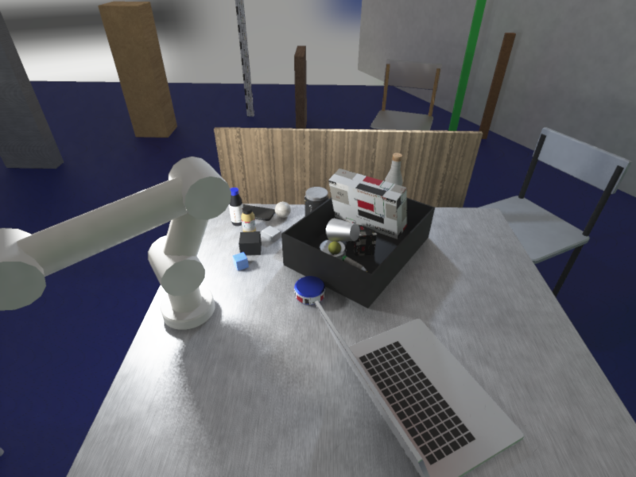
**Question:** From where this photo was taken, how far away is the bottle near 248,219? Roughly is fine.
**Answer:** Approximately 1284 mm.

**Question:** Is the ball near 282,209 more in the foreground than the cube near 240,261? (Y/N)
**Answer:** N.

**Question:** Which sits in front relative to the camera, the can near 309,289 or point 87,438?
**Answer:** Point 87,438.

